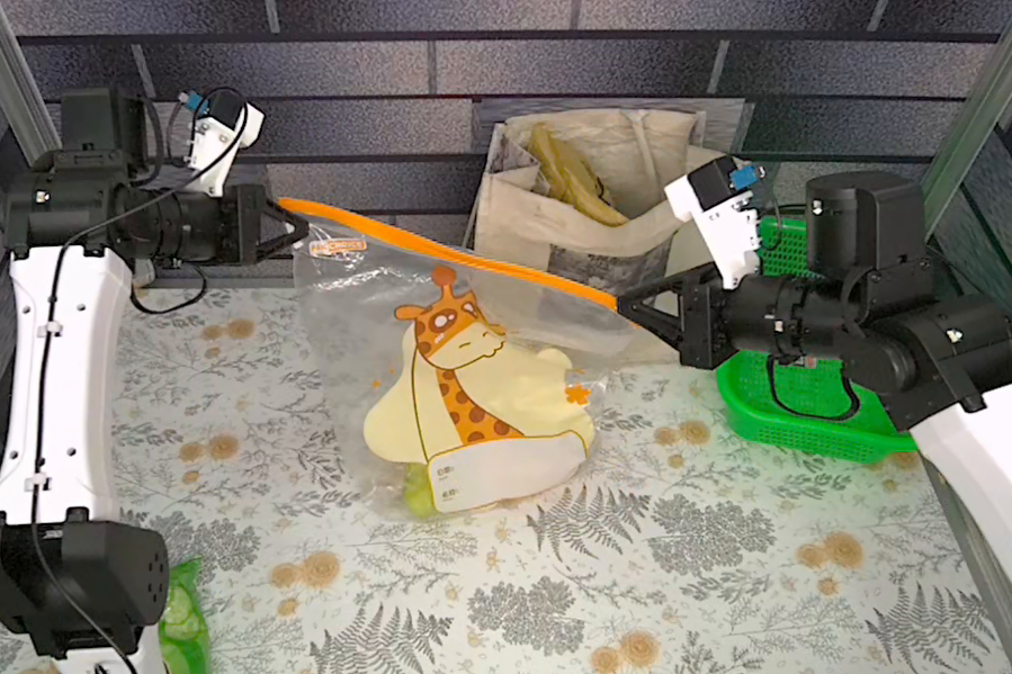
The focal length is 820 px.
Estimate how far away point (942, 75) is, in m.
1.016
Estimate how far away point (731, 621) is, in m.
0.907
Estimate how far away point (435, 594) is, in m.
0.928
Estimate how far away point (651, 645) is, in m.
0.891
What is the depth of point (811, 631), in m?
0.899
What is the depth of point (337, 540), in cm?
97.1
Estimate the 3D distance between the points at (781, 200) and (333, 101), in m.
0.645
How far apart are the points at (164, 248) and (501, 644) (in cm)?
54.8
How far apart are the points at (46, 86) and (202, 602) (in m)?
0.661
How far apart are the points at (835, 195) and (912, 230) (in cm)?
5.0
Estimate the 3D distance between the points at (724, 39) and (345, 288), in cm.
56.9
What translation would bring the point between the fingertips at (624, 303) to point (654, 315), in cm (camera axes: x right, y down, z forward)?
2.3, 1.1, -1.1
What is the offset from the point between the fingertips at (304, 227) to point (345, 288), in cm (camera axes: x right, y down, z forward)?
3.3, 5.4, 3.5
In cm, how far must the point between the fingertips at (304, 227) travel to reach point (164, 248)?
15.2
